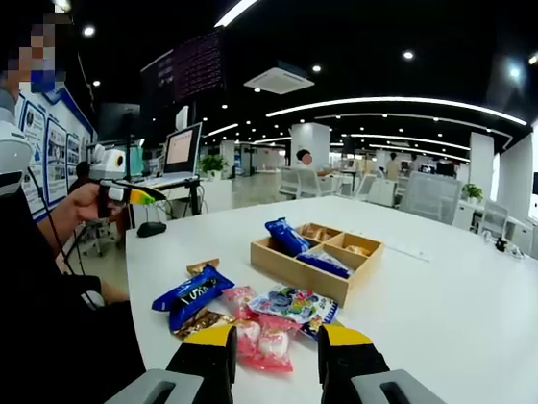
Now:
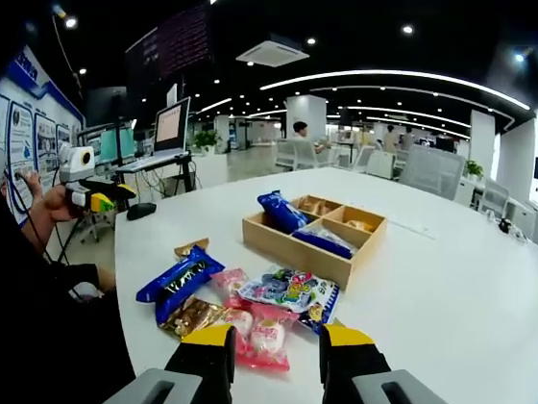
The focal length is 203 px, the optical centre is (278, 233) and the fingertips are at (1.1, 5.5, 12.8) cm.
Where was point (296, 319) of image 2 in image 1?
[299, 329]
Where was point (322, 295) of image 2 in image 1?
[322, 309]
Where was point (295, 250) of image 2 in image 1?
[298, 271]
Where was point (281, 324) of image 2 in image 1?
[285, 332]
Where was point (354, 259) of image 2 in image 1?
[351, 278]
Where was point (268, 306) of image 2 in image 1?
[274, 317]
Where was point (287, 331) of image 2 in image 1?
[291, 339]
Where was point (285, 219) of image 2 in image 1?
[290, 244]
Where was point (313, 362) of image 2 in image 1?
[313, 366]
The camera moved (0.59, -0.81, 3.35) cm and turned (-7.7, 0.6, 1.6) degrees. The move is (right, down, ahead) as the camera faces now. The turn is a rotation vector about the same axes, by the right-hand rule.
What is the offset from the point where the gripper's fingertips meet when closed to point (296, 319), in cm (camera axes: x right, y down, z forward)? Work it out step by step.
Same point in image 1: (299, 329)
Lens distortion: too large to triangulate
Depth: about 19.2 cm
Right of the camera: about 1.9 cm
Down from the camera: about 8.7 cm
From the fingertips = (right, down, depth) - fingertips = (1.9, 8.7, 19.2) - (1.1, 5.5, 12.8) = (0.8, 3.2, 6.4) cm
If I closed now, would that point be between the fingertips? no
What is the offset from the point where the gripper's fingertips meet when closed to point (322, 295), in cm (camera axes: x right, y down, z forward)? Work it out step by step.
Same point in image 1: (322, 309)
Lens distortion: too large to triangulate
Depth: about 21.6 cm
Right of the camera: about 5.0 cm
Down from the camera: about 6.9 cm
From the fingertips = (right, down, depth) - fingertips = (5.0, 6.9, 21.6) - (1.1, 5.5, 12.8) = (3.9, 1.4, 8.8) cm
If I closed now, would that point be between the fingertips? no
